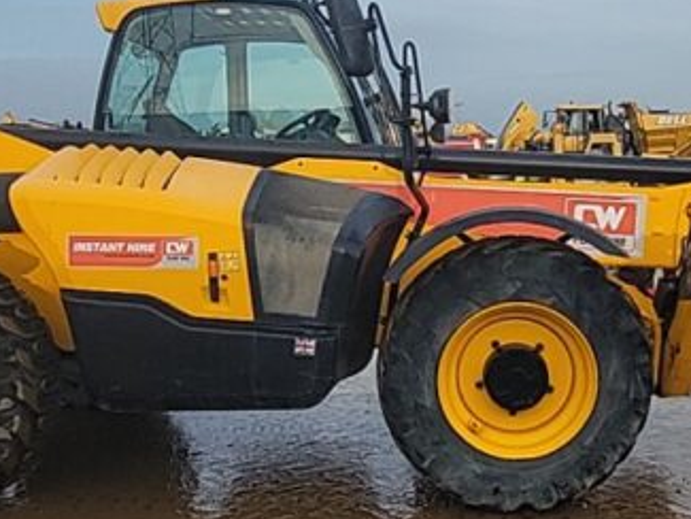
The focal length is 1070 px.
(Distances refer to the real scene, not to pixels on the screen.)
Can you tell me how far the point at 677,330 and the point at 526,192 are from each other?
0.86 m

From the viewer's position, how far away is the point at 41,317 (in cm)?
438

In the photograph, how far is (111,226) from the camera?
4.07m

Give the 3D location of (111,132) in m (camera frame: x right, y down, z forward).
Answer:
(-1.00, -0.55, 4.72)

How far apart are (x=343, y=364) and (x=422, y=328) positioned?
1.16ft

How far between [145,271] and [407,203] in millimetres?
1088

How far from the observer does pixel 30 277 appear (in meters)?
4.49

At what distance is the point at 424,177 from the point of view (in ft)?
14.7

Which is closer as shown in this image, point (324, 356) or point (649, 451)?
point (324, 356)

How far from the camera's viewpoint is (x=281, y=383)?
4.08 meters

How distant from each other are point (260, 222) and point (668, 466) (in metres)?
2.18

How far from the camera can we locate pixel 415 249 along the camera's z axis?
404 cm

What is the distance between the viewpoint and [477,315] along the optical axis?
405 cm

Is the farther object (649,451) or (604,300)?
(649,451)

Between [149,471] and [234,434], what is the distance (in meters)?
0.66

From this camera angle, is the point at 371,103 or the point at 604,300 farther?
the point at 371,103

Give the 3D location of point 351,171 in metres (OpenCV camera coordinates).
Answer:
(0.03, -0.37, 4.44)

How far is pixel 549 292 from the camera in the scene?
157 inches

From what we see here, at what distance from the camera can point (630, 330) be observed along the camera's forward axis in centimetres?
395

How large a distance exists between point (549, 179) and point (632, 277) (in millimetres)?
563

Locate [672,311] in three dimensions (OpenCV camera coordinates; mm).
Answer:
(1363, 217, 4353)
